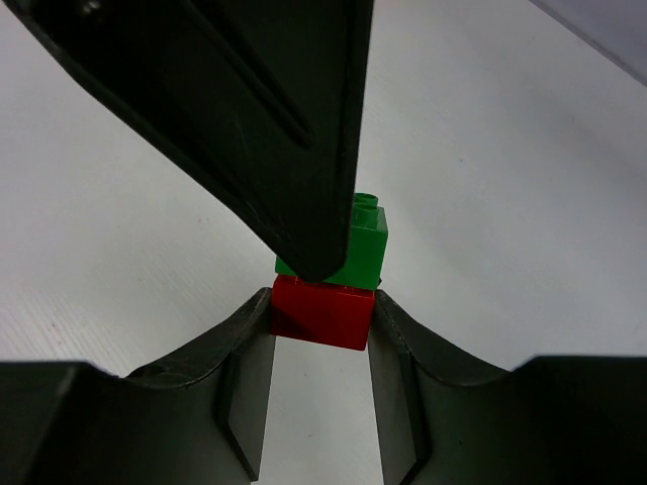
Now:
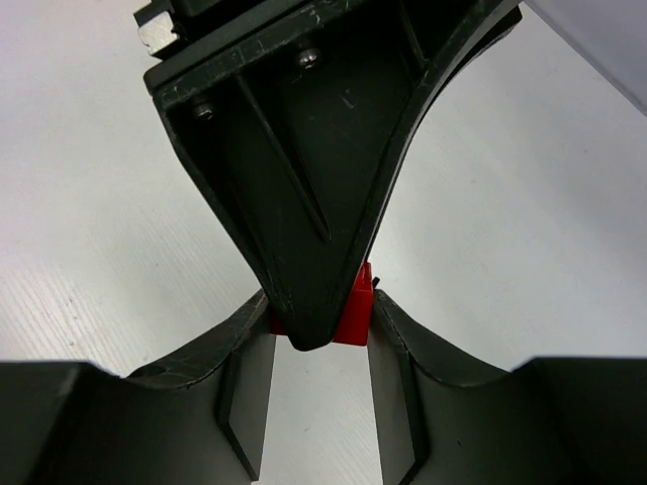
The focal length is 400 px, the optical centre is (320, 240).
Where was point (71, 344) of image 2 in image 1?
hidden
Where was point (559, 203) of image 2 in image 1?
[552, 174]
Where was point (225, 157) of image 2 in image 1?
moved
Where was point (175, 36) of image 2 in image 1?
moved
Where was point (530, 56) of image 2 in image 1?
[506, 27]
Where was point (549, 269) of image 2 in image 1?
[548, 243]
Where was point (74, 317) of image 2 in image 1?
[58, 342]
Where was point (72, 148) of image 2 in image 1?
[42, 168]
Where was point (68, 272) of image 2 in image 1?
[48, 296]
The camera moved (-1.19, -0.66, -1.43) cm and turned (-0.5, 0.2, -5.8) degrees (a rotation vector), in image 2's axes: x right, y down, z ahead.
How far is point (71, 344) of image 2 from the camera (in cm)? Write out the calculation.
Same point in image 1: hidden, so can't triangulate
Estimated depth ~ 31.4 cm
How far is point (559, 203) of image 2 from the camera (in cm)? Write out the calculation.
Same point in image 1: (552, 174)
Lens distortion: small
Without the rotation = (552, 174) rotated by (0.5, -0.2, 5.8) degrees = (556, 194)
Disparity in y = 194 - 203 = -9 px, too small to triangulate
Estimated depth ~ 38.3 cm
